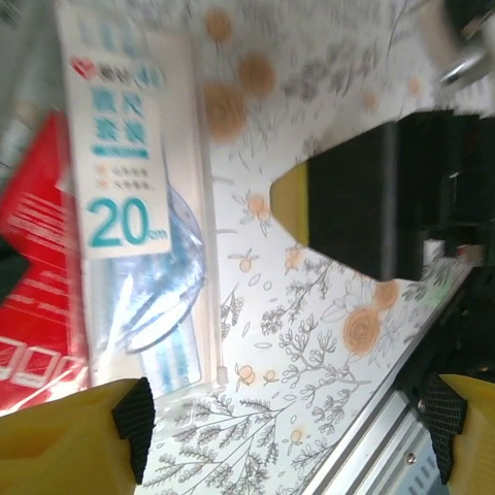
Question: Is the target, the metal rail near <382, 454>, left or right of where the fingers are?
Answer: Right.

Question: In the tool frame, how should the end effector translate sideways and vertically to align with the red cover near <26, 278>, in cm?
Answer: Left 12.7 cm, down 2.6 cm.

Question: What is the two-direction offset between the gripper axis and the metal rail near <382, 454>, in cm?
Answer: Right 8.4 cm, down 23.9 cm.

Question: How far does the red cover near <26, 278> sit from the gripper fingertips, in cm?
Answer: 16.2 cm.

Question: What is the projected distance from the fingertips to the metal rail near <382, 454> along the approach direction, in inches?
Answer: 6.4 in.

